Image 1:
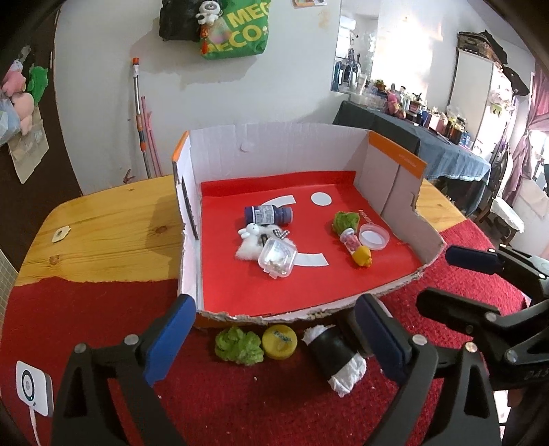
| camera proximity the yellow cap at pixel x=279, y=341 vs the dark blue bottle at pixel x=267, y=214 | the yellow cap |
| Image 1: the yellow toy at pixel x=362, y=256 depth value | 21.5 cm |
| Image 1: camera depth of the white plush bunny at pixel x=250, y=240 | 22.7 cm |
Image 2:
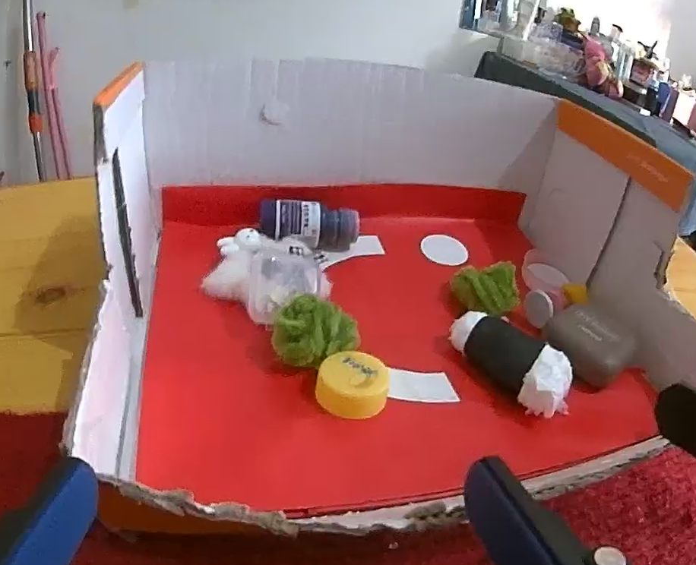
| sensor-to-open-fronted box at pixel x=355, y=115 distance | 27.2 cm |
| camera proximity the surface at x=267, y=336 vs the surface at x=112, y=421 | the surface at x=112, y=421 |
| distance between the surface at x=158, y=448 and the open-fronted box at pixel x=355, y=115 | 21.6 cm |
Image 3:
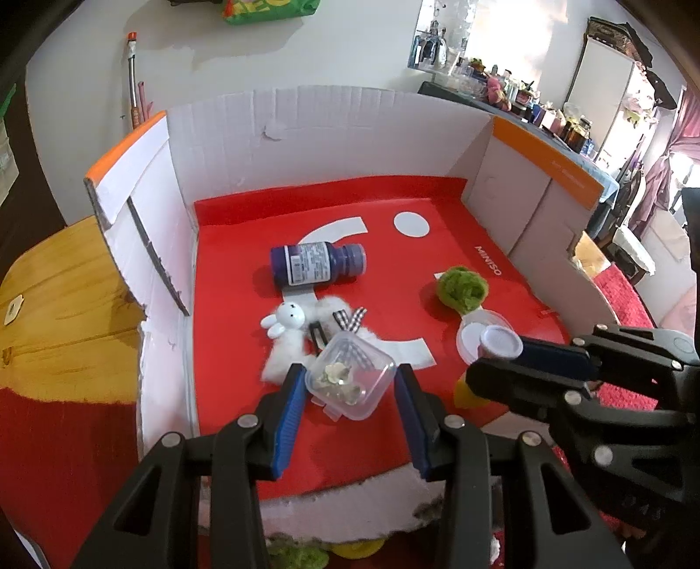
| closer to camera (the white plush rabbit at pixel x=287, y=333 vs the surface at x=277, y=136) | the white plush rabbit at pixel x=287, y=333 |
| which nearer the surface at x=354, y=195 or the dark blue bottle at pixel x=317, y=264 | the dark blue bottle at pixel x=317, y=264 |
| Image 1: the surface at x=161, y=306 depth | 17.9 cm |
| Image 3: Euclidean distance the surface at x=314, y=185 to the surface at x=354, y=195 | 3.8 cm |
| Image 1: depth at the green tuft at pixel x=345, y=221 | 24.7 cm |
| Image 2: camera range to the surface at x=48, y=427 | 15.2 cm |
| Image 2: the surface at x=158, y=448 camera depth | 15.0 cm |
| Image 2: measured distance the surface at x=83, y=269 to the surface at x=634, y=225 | 32.8 cm |
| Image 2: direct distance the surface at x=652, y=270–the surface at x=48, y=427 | 31.1 cm |
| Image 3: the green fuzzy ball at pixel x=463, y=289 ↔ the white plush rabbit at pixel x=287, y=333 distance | 10.6 cm |
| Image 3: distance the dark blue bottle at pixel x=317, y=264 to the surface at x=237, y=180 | 9.9 cm |
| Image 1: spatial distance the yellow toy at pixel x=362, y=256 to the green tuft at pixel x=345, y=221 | 5.2 cm |
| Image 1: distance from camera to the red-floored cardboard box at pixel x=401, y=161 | 23.2 cm |
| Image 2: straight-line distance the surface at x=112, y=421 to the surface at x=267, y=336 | 8.8 cm |
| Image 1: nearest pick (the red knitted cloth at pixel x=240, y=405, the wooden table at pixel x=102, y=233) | the red knitted cloth |
